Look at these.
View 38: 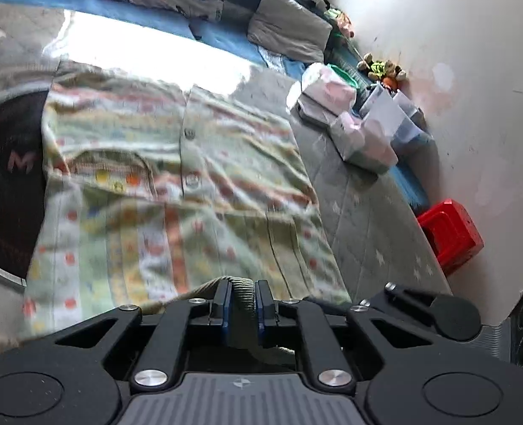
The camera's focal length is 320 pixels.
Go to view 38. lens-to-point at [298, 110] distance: 0.6 metres
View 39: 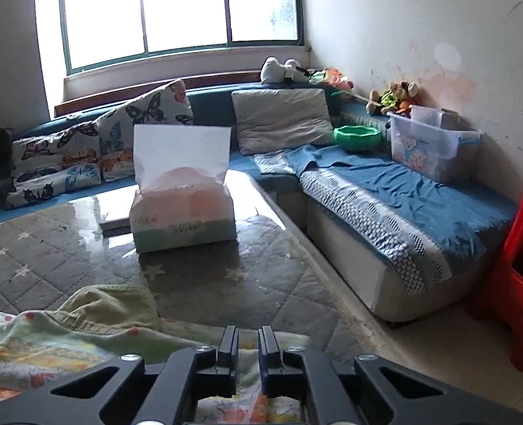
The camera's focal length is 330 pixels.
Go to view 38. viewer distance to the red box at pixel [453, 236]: 1.3 metres
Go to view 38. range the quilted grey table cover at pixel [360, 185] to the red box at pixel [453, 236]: 1.1 metres
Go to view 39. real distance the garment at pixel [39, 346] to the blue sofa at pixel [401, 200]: 1.2 metres
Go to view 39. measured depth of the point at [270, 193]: 1.5 metres
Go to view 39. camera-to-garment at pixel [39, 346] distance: 0.2 metres
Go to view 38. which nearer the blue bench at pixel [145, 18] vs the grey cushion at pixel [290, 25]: the blue bench
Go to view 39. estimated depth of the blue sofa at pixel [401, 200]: 1.2 metres
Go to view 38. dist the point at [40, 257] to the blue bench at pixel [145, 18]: 1.5 metres
